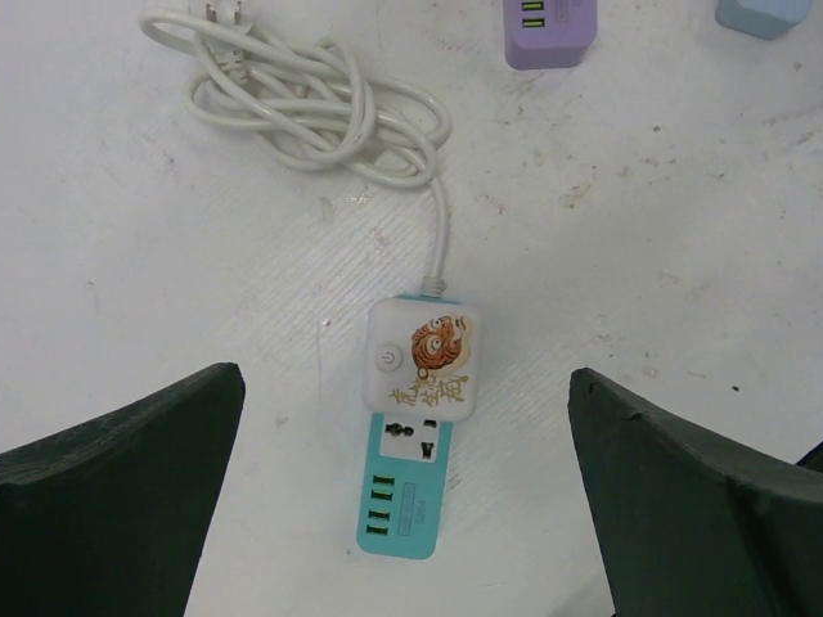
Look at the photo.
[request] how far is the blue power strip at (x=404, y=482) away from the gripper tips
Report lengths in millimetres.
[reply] roughly 202 mm
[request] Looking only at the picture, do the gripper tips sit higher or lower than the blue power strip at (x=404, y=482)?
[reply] higher
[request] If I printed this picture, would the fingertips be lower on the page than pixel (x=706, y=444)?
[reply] no
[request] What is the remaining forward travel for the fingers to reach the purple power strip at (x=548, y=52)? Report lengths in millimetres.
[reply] roughly 243 mm
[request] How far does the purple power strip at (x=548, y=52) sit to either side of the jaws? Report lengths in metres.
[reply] right by 0.076 m
